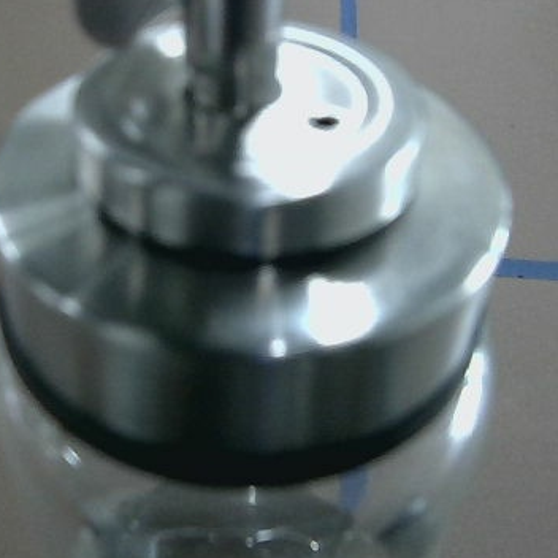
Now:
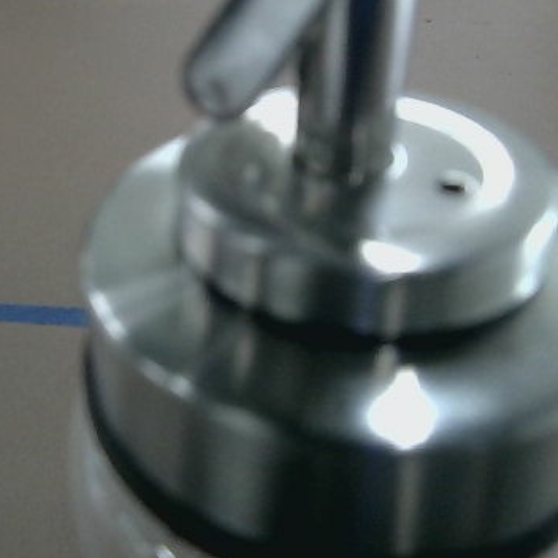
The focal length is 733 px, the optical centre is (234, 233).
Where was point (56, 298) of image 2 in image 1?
hidden
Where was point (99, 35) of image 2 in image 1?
out of view
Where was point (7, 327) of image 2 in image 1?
out of view
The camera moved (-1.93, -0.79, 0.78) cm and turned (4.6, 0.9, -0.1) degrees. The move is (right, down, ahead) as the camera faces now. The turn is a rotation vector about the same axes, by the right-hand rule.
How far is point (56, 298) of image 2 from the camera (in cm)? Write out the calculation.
In image 1: hidden, so can't triangulate
Depth ~ 30.3 cm
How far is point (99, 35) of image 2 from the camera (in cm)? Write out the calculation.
In image 1: out of view, so can't triangulate
Depth ~ 51.1 cm
